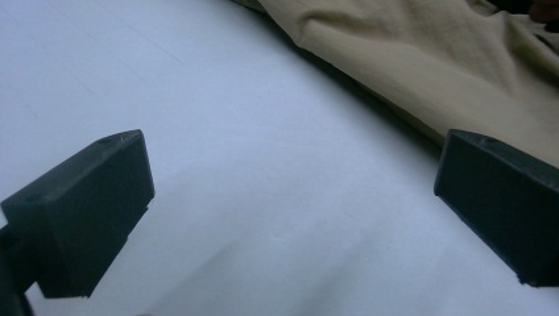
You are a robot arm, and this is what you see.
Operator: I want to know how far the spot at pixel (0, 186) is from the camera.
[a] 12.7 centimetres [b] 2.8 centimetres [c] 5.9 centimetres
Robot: a
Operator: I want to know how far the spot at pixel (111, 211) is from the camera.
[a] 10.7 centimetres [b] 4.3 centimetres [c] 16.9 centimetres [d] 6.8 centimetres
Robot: d
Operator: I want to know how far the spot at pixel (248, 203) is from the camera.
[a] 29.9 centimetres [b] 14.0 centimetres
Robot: b
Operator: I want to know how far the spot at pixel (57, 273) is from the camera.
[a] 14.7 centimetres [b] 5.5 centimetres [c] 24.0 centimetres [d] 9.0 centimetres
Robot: b
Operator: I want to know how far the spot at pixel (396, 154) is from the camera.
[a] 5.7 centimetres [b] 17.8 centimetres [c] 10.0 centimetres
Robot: b
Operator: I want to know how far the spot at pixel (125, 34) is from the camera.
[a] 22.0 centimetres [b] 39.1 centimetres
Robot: a
